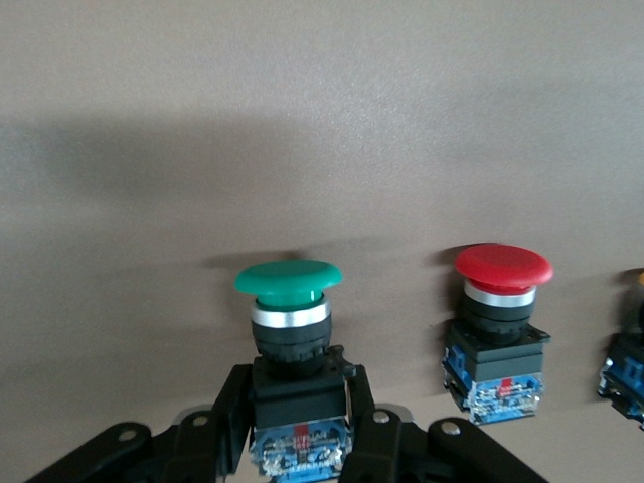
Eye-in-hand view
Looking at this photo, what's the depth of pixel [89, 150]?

roughly 5.8 in

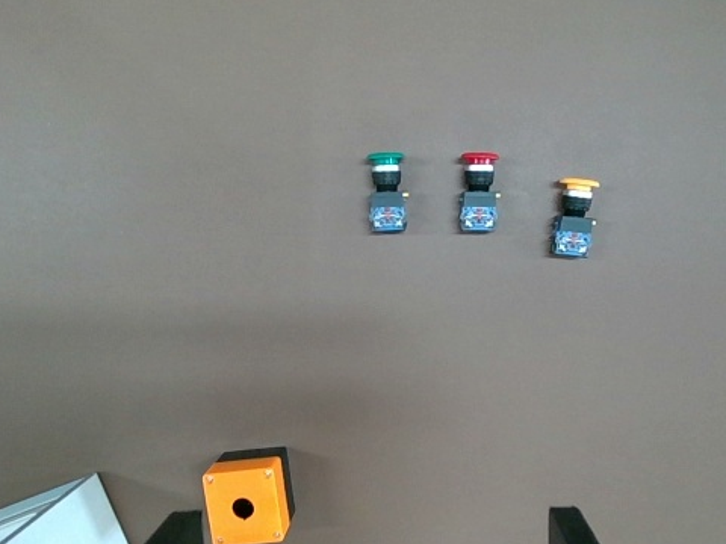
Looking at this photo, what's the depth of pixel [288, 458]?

roughly 25.0 in

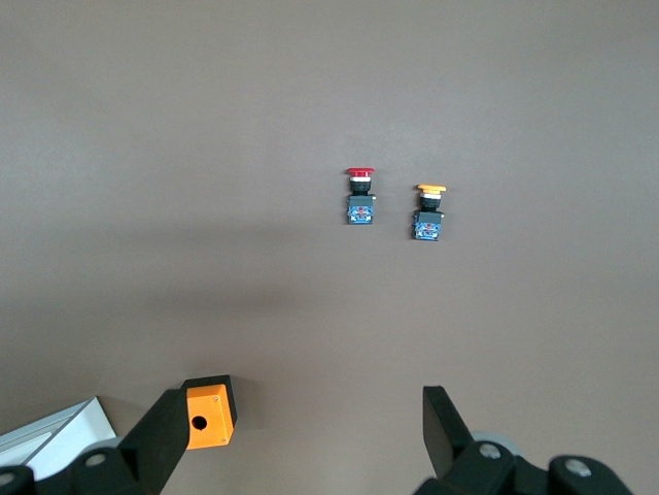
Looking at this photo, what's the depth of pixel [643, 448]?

roughly 25.3 in

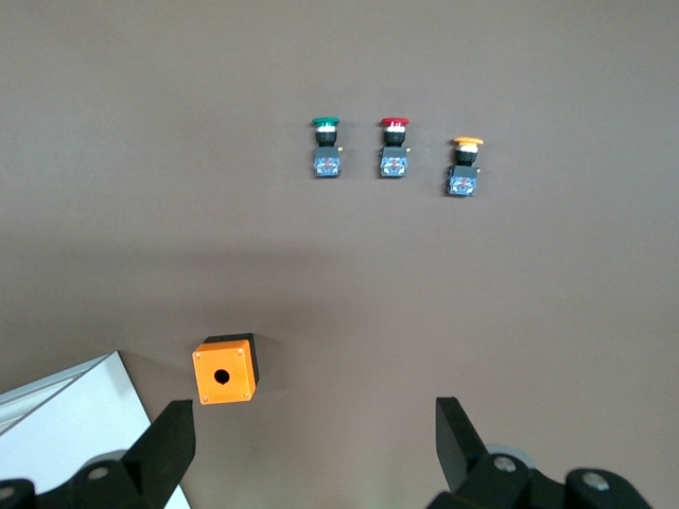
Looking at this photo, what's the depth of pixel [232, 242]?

roughly 23.5 in

